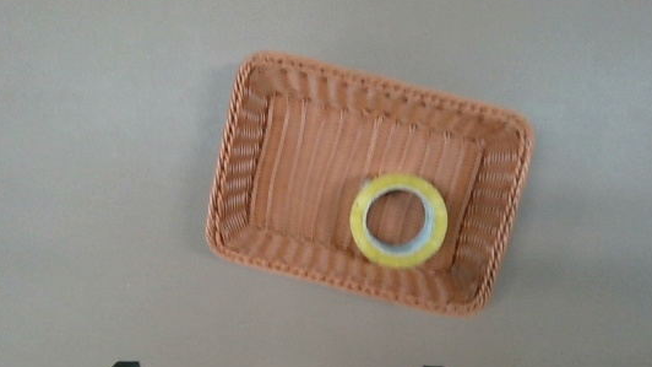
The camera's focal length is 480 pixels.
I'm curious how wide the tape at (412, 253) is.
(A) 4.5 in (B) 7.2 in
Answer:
A
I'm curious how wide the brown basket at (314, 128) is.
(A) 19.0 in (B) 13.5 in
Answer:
B
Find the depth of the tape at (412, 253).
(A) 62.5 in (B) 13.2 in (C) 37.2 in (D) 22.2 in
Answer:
D
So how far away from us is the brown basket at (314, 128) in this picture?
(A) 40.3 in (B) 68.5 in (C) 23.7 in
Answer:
C
